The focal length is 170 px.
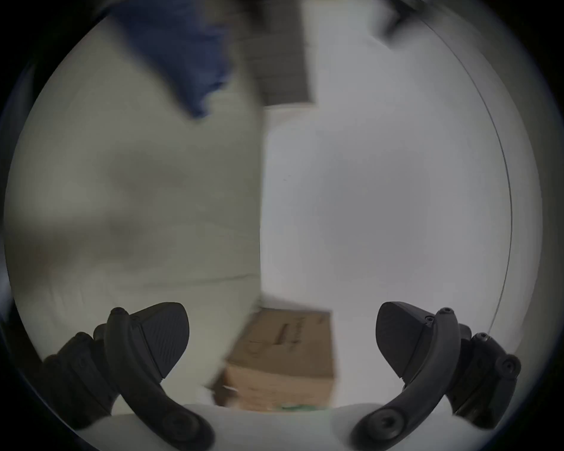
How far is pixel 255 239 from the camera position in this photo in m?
1.03

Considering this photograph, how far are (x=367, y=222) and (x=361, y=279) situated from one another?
0.38 meters

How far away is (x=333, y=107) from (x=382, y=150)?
0.48 meters

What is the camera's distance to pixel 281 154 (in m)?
1.12

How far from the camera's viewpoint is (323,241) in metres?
1.07

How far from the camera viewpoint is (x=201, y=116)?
0.43 meters

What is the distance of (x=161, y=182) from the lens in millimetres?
338

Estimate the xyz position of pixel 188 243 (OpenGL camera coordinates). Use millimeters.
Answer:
(-279, -52, -451)

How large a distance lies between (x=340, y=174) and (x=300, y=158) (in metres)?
0.29

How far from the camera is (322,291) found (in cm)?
107.3

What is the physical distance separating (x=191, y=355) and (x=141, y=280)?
0.32 meters

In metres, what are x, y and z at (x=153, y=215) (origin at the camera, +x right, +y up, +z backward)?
(-0.303, 0.024, -0.324)

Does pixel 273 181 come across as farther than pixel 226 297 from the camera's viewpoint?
Yes

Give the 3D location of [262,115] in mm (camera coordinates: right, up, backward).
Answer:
(-128, 726, -958)

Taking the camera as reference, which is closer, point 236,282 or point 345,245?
point 236,282

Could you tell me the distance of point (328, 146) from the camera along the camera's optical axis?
1.05 m

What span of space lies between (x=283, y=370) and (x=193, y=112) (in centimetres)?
98.8

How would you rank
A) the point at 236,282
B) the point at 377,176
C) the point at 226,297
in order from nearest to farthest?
the point at 226,297
the point at 236,282
the point at 377,176

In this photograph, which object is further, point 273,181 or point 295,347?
point 273,181

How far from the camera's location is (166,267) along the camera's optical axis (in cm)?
36.2

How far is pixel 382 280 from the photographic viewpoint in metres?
0.97

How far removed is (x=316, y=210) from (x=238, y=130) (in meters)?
0.67

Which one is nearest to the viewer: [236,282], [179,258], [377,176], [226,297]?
[179,258]
